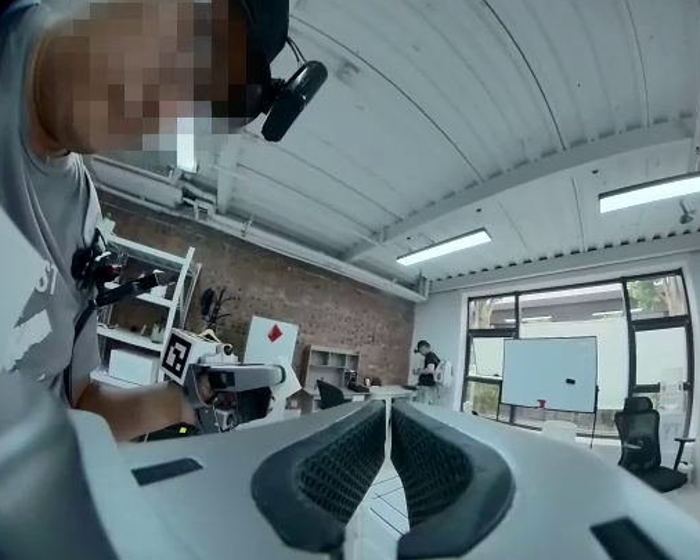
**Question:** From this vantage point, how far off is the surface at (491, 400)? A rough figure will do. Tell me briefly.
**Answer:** In camera coordinates, the surface at (491, 400) has a depth of 2.7 m.

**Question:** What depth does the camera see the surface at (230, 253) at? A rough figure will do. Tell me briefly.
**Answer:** Along the camera's viewing axis, the surface at (230, 253) is 2.7 m out.

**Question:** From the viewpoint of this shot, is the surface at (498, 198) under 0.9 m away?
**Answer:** no

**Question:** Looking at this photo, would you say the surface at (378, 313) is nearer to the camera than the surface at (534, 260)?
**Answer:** no

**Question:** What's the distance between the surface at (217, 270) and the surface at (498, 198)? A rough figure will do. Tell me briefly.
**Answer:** The surface at (217, 270) and the surface at (498, 198) sit about 3.3 m from each other.

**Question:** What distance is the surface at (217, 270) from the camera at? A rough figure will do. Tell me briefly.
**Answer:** From the lens, the surface at (217, 270) is about 2.6 m away.

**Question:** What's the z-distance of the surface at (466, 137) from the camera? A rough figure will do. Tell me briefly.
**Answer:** The distance from the camera to the surface at (466, 137) is 1.3 m.

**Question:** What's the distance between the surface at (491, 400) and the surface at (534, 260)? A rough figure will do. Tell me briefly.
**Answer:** The estimated distance from the surface at (534, 260) to the surface at (491, 400) is 2.4 m.

